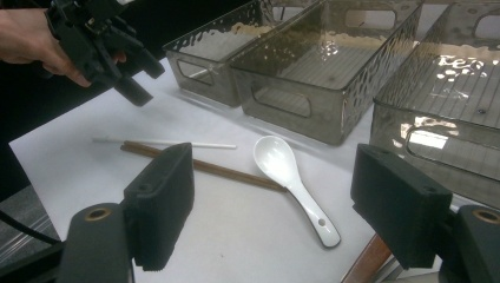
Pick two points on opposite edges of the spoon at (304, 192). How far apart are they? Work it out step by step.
Actual span ≈ 12.8 cm
Endpoints: (259, 139), (339, 234)
Apparent span = √((339 - 259)² + (234 - 139)²) = 124 px
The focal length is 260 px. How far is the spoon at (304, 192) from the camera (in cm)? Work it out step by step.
Depth = focal length × actual span / apparent span = 260 × 12.8 / 124 = 26.8 cm
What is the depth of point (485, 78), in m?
0.326
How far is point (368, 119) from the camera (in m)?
0.314
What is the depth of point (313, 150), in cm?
29.7
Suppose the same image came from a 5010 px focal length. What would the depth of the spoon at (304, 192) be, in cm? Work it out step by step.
Depth = focal length × actual span / apparent span = 5010 × 12.8 / 124 = 517.2 cm
